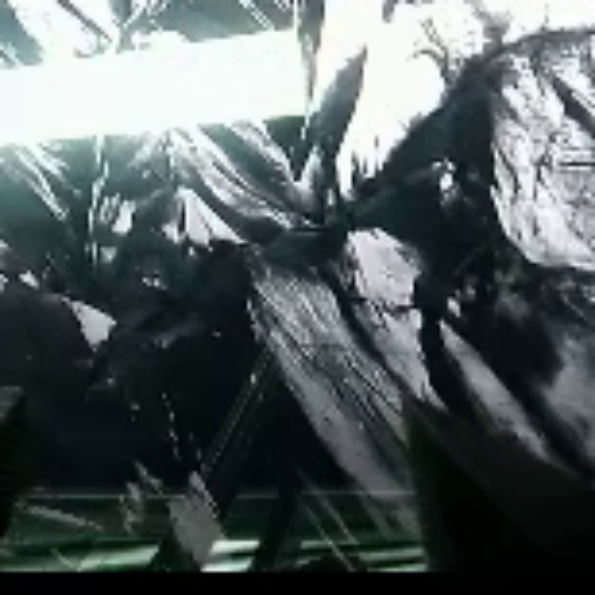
How far off is point (388, 283) from whoever took this picture (centimetres)?
Answer: 34.3 centimeters
Q: distance between point (511, 542) and point (430, 1) (centimetres)?
Answer: 21.6 centimeters
Checking: how far is point (511, 542) from my camera right now (centimetres)?
Answer: 12.4 centimeters
Can you tell how far point (554, 372) is from the camera (centimetres)?
Answer: 34.5 centimeters
Tell me which of point (430, 1) and point (399, 396) is more distant from the lens.
Answer: point (399, 396)
How far does the camera sit from point (550, 330) (centimetres)?
Answer: 33.8 centimeters
Please give distance of point (71, 113) from point (399, 396). Report lengths in centimetres.
Answer: 17.2 centimeters
